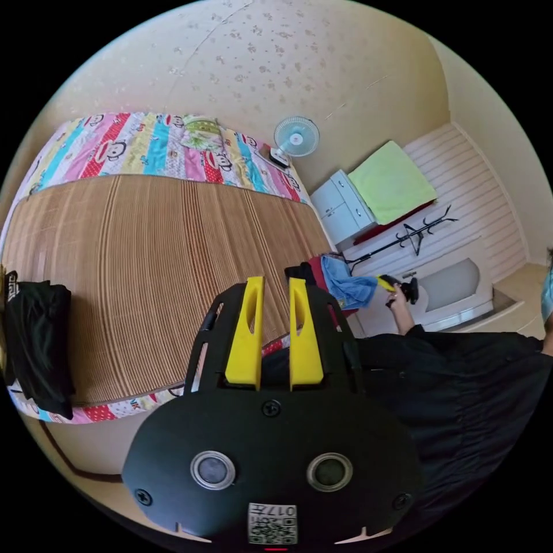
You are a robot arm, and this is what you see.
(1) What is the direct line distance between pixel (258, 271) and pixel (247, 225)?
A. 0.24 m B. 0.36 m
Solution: A.
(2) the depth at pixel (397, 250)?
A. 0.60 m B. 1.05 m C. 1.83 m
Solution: C.
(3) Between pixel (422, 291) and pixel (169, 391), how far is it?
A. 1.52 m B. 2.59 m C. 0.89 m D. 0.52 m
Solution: B.
